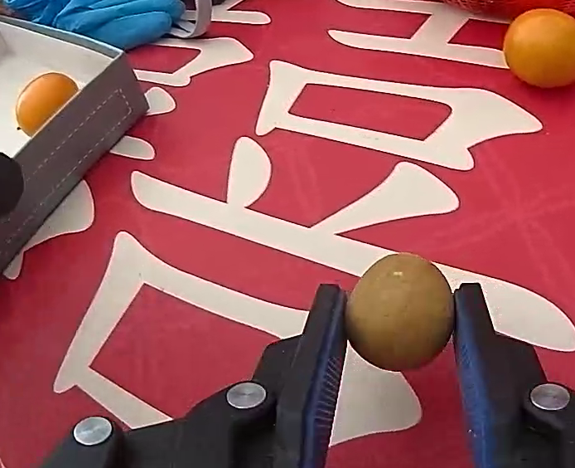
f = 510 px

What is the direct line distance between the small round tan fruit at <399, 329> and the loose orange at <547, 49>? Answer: 5.2 inches
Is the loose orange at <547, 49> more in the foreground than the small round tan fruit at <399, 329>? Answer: Nope
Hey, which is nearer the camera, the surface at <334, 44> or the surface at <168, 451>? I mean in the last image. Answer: The surface at <168, 451>
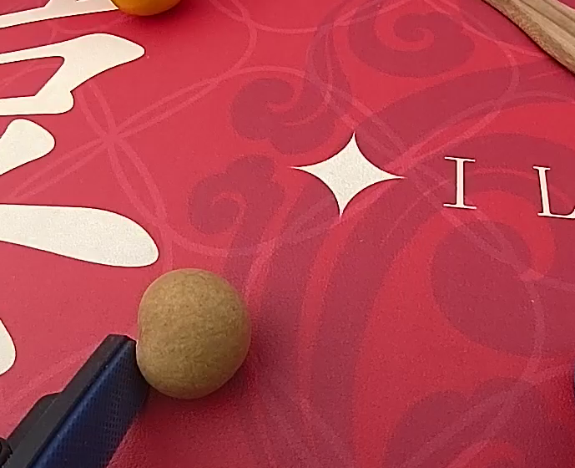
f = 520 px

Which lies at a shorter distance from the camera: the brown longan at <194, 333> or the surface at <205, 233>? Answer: The brown longan at <194, 333>
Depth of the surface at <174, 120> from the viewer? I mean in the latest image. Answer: 6.4 inches
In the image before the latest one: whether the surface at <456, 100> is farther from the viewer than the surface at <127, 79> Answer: Nope
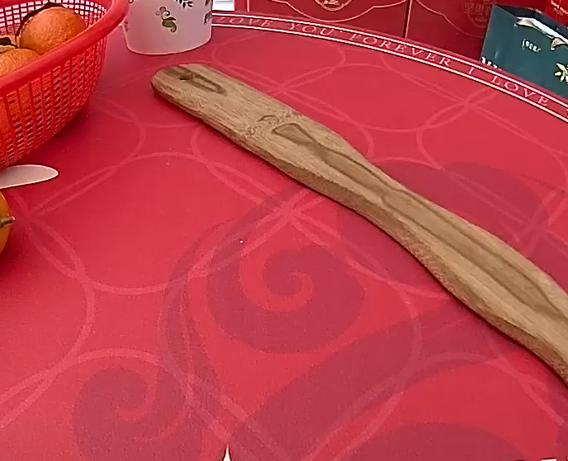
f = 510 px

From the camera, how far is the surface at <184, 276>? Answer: 6.0 inches
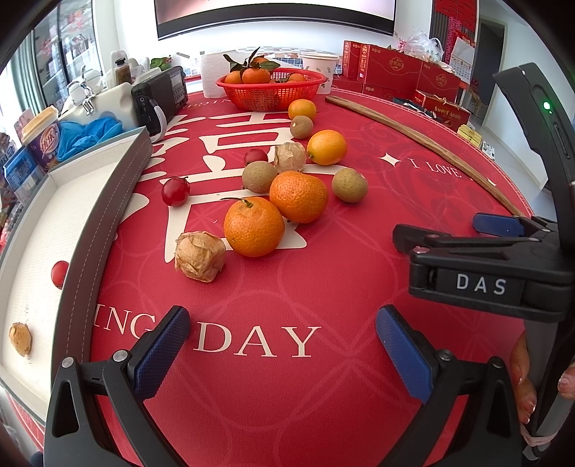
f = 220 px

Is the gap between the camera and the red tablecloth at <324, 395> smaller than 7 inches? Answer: Yep
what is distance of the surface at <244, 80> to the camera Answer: 9.7 inches
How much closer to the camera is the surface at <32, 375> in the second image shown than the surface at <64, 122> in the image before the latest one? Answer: 3.2 inches
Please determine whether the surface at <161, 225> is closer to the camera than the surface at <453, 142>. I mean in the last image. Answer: Yep
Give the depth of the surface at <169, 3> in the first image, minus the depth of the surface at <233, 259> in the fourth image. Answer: 5.8 inches
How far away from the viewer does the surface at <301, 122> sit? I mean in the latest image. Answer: 8.2 inches
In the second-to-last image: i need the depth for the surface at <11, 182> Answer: 7.4 inches
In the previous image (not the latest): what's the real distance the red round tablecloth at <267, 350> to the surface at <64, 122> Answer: 5.5 inches
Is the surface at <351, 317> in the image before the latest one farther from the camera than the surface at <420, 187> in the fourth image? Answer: Nope
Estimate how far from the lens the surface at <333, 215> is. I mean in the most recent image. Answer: 6.1 inches
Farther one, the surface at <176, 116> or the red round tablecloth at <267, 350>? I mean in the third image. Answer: The surface at <176, 116>
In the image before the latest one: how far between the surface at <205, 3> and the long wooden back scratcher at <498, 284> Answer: 8.7 inches
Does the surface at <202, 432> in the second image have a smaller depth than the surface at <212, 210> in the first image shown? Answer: Yep
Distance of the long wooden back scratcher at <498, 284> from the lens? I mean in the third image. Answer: 5.7 inches
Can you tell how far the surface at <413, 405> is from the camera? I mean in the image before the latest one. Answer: 4.8 inches
